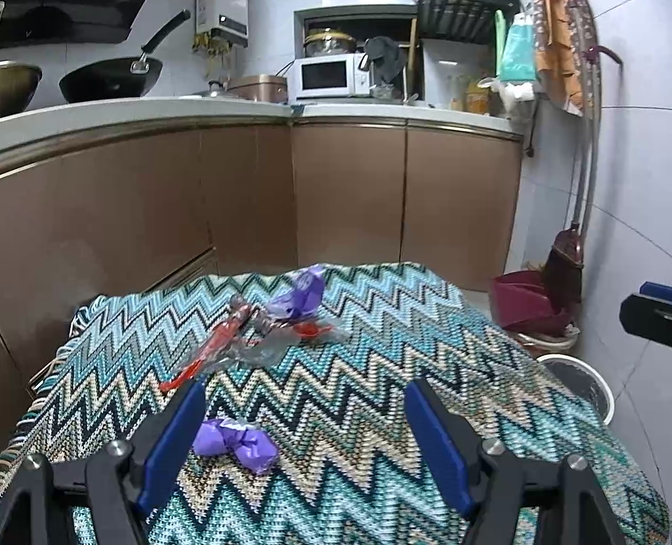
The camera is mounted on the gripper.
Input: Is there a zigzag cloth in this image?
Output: yes
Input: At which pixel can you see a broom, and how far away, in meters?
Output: x=568, y=263, 0.655m
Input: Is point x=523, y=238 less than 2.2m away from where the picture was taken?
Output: yes
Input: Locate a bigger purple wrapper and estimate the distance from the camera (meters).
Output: x=301, y=293, 0.361m
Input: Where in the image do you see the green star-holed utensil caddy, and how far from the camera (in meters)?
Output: not in the image
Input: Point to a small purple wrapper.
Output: x=234, y=443
